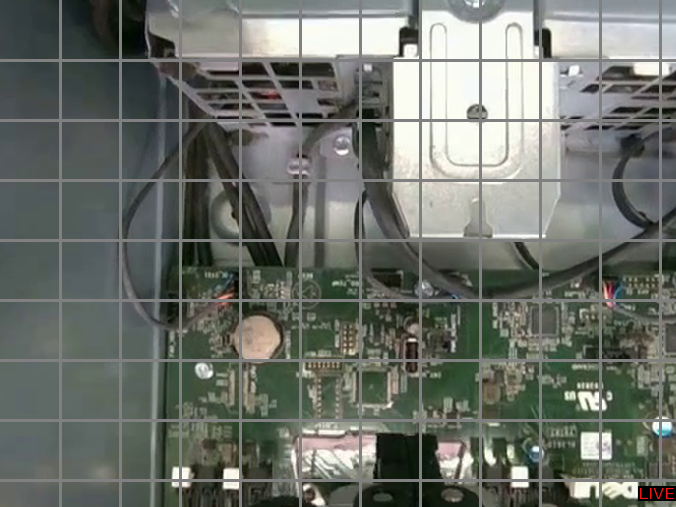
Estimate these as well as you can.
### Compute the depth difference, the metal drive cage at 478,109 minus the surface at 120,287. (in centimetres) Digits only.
-4.6

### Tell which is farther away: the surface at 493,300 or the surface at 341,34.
surface at 493,300

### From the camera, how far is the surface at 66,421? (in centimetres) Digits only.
17.1

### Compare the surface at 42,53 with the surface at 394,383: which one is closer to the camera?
surface at 42,53

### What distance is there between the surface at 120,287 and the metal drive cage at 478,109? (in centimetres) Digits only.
14.0

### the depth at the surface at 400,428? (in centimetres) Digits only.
23.7

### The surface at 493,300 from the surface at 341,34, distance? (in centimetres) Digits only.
12.0

